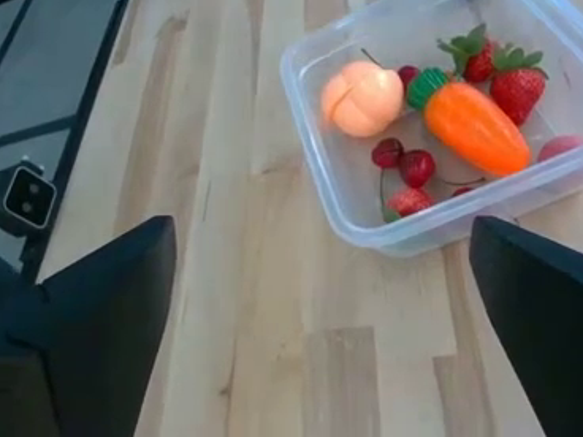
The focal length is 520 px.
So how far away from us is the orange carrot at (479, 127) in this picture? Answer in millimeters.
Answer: Depth: 300 mm.
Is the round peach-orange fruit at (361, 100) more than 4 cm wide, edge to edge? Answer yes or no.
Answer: Yes
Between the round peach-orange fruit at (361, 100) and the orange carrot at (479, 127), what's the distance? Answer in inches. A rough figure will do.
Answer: Approximately 3 in.
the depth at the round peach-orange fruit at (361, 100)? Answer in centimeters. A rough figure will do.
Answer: Around 34 cm.
